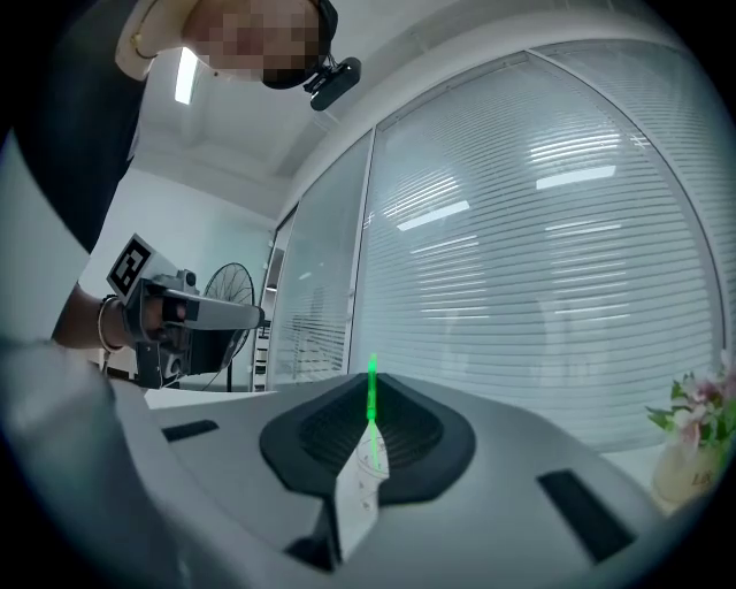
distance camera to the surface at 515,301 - 0.32 m
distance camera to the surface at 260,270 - 2.00 m
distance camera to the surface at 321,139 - 1.90 m
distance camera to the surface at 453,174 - 0.49 m
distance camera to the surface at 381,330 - 0.56 m
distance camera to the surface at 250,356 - 1.76 m
